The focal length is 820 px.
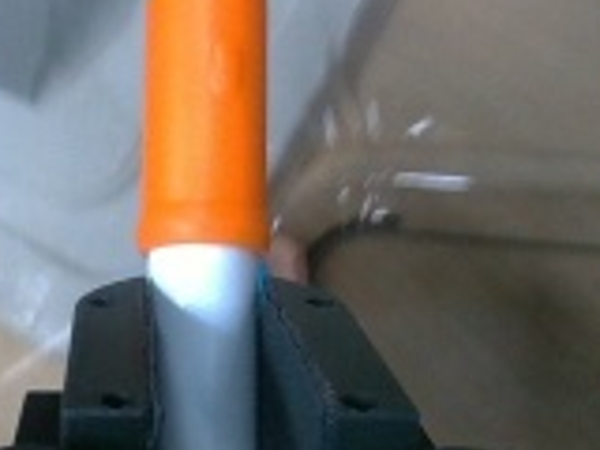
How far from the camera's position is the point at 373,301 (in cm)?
20.5

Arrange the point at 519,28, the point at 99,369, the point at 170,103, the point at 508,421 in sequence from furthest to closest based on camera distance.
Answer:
the point at 519,28 > the point at 508,421 > the point at 170,103 > the point at 99,369

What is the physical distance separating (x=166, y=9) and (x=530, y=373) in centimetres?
12.4

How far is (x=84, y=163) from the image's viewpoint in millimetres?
222

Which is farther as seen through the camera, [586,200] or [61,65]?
[61,65]

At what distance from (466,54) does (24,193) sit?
0.121 m

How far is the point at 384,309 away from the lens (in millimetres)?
204

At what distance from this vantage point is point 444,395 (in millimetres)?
196

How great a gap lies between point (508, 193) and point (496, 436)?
57mm

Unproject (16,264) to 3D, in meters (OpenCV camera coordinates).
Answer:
(-0.079, 0.011, 0.219)

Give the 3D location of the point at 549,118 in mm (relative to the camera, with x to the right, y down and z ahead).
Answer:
(56, -24, 211)

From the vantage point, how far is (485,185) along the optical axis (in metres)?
0.209

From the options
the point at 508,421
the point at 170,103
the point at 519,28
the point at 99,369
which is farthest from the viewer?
the point at 519,28

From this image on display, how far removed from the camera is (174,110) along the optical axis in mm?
108

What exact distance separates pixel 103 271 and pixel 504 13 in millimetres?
118

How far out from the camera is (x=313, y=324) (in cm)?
9.5

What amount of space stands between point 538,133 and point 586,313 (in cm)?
4.4

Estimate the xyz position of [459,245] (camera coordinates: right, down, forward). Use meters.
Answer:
(0.036, 0.006, 0.206)

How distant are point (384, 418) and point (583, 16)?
16.4 centimetres

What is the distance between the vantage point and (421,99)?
8.58 inches

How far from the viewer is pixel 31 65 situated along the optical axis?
0.232 m

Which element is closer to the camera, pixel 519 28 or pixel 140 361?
pixel 140 361

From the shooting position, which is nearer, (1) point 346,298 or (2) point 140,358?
(2) point 140,358
